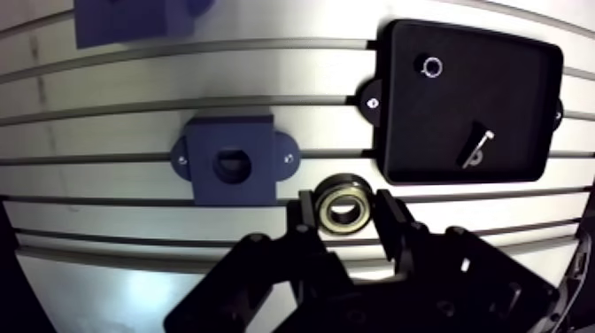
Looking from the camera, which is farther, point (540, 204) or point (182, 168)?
point (540, 204)

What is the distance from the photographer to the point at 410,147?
303 mm

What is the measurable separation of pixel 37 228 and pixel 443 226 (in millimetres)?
491

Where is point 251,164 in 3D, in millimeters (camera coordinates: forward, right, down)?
(293, -29, -5)

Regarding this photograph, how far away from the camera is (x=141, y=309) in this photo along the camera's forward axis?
378 mm

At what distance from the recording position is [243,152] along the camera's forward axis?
299mm

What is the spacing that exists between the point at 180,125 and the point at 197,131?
0.113ft

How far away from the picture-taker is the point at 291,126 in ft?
0.981

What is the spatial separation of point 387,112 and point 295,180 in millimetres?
106

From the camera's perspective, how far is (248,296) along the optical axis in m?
0.115

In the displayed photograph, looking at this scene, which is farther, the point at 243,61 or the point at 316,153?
the point at 316,153

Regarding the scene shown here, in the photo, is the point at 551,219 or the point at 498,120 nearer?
the point at 498,120

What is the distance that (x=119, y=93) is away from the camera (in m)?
0.284

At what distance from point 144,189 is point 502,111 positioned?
370 mm

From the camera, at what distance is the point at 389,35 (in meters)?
0.252

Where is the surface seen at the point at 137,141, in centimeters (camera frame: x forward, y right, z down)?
(30.3, -14.0, -2.7)

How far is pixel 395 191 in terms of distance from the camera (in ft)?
1.072

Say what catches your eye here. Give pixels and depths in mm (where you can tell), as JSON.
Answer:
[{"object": "slotted table", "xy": [106, 125], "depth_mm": 297}, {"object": "bearing", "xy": [343, 188], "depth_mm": 173}, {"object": "black tray", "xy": [496, 107], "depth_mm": 285}, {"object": "screw", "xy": [476, 145], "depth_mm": 289}, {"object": "blue housing", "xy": [204, 169], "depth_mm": 287}, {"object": "small ring", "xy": [433, 68]}]
